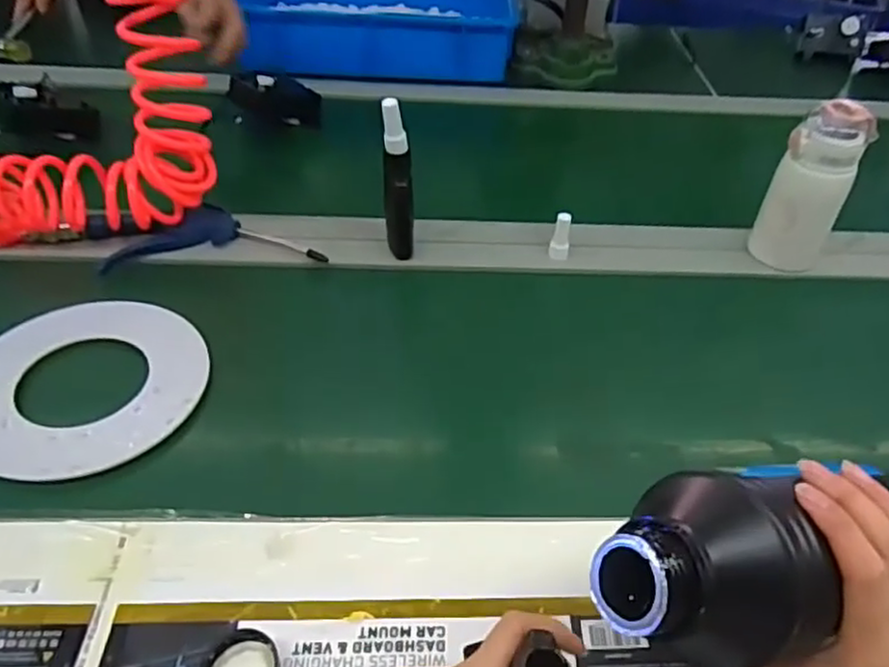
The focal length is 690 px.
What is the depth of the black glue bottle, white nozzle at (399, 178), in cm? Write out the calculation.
Endpoints: (395, 98), (400, 260)
True size ≈ 15.7 cm
Apparent size = √((400 − 395)² + (260 − 98)²) = 162 px
Depth = focal length × true size ÷ apparent size = 690 × 15.7 ÷ 162 = 66.9 cm
